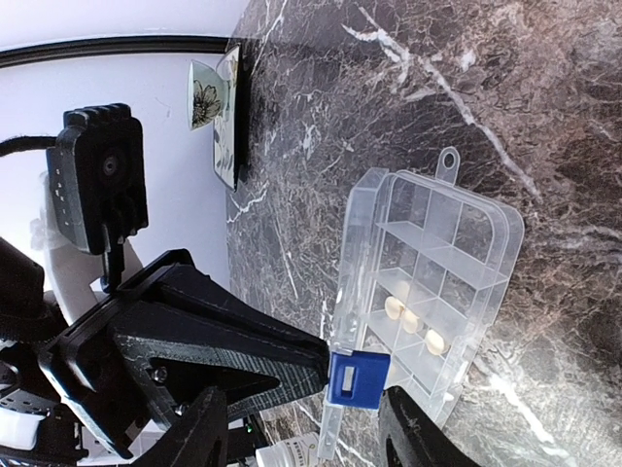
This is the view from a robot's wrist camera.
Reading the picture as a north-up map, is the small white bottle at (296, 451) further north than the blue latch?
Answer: no
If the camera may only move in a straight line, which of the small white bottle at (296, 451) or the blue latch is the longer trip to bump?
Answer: the small white bottle
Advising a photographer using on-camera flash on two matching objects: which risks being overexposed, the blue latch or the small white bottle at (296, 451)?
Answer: the blue latch
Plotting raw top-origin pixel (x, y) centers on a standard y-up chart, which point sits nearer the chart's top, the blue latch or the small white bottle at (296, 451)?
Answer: the small white bottle
